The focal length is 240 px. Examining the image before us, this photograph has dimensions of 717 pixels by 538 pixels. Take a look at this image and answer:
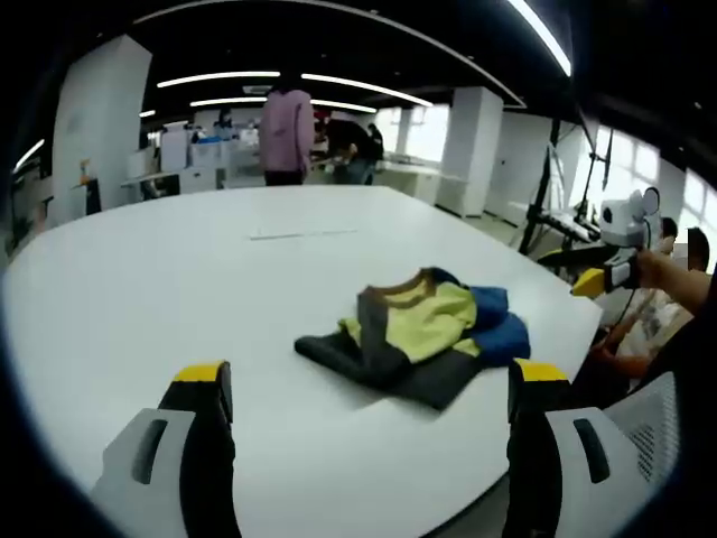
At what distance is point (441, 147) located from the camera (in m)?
4.62

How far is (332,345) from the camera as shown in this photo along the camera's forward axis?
0.24m

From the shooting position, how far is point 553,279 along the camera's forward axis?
1.700ft

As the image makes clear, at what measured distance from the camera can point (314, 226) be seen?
0.60 metres

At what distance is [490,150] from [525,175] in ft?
2.93

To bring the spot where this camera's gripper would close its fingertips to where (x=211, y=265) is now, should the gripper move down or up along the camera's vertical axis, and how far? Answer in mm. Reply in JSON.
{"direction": "up", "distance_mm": 48}

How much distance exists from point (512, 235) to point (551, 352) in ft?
13.55

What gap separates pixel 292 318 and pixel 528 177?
16.616ft

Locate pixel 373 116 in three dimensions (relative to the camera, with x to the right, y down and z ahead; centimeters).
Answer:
(16.7, -423.4, 590.0)

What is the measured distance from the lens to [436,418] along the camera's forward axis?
193 mm

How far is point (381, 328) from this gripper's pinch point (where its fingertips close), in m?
0.16

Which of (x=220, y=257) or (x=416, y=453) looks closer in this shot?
(x=416, y=453)

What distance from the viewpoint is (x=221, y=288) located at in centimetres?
32.5

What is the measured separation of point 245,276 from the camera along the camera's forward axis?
0.37 m

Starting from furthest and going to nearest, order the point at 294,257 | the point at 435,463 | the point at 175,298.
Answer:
the point at 294,257 → the point at 175,298 → the point at 435,463

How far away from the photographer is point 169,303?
0.27 meters

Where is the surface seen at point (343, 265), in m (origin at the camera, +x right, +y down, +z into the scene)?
(-0.046, 0.003, 0.445)

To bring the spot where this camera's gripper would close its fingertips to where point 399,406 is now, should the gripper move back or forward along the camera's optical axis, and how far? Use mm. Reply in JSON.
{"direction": "forward", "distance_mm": 81}

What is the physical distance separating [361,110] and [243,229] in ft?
21.97

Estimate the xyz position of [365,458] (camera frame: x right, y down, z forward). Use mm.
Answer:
(-2, 166, 152)

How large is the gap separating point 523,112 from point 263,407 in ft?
18.71

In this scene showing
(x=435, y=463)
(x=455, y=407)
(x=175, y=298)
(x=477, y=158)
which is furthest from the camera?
(x=477, y=158)

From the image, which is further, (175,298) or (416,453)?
(175,298)

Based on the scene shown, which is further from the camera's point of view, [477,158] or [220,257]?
[477,158]

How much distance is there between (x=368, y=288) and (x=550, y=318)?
366 mm

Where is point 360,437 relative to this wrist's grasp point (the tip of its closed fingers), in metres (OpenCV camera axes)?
(-0.004, 0.105, 0.047)

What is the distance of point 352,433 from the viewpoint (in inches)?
6.86
